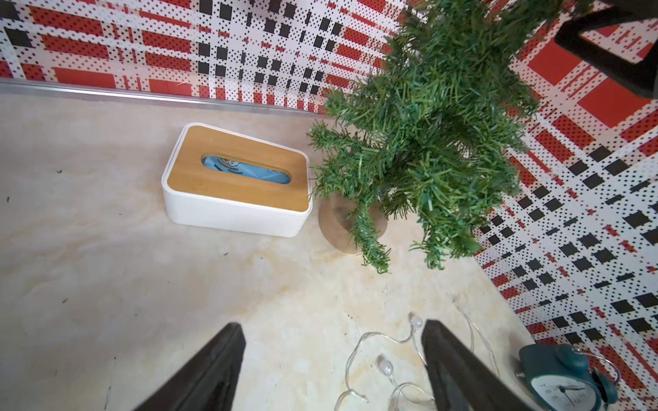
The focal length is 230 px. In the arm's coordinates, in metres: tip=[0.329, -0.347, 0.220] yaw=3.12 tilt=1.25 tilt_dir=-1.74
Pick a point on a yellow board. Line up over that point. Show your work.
Yellow board: pixel (193, 178)
Spot straight below the gripper: (248, 393)
Offset right in the image ≈ -0.119 m
Offset up in the image ≈ 0.179 m
Image right, in the arm's axes = (cos(yaw), sin(yaw)) = (cos(3.12), sin(3.12)) = (-1.000, 0.022)
Image up, in the arm's axes = (-sin(yaw), cos(yaw)) = (-0.022, -1.000)
Move = offset right × image right + offset up × image up = -0.119 × (-1.000, 0.022) + 0.179 × (-0.022, -1.000) = (0.115, -0.182) m
Goal = tip + move = (0.329, -0.347) + (0.115, -0.182) = (0.444, -0.529) m
Distance to move = √(0.115² + (-0.182)²) = 0.215 m
Lined up before moving (within 0.02 m)? 0.215 ≥ 0.02, so no
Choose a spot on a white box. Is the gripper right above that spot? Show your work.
White box: pixel (193, 209)
Spot straight below the gripper: (248, 393)
Offset right in the image ≈ -0.110 m
Offset up in the image ≈ 0.156 m
Image right, in the arm's axes = (cos(yaw), sin(yaw)) = (cos(3.12), sin(3.12)) = (-1.000, 0.022)
Image up, in the arm's axes = (-sin(yaw), cos(yaw)) = (-0.022, -1.000)
Move = offset right × image right + offset up × image up = -0.110 × (-1.000, 0.022) + 0.156 × (-0.022, -1.000) = (0.107, -0.158) m
Goal = tip + move = (0.329, -0.347) + (0.107, -0.158) = (0.436, -0.505) m
Distance to move = √(0.107² + (-0.158)²) = 0.191 m
Lined up (within 0.02 m)? 0.191 ≥ 0.02, so no
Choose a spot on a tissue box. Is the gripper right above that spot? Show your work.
Tissue box: pixel (216, 199)
Spot straight below the gripper: (248, 393)
Offset right in the image ≈ -0.087 m
Offset up in the image ≈ 0.161 m
Image right, in the arm's axes = (cos(yaw), sin(yaw)) = (cos(3.12), sin(3.12)) = (-1.000, 0.022)
Image up, in the arm's axes = (-sin(yaw), cos(yaw)) = (-0.022, -1.000)
Move = offset right × image right + offset up × image up = -0.087 × (-1.000, 0.022) + 0.161 × (-0.022, -1.000) = (0.083, -0.163) m
Goal = tip + move = (0.329, -0.347) + (0.083, -0.163) = (0.412, -0.510) m
Distance to move = √(0.083² + (-0.163)²) = 0.183 m
Lined up (within 0.02 m)? 0.183 ≥ 0.02, so no
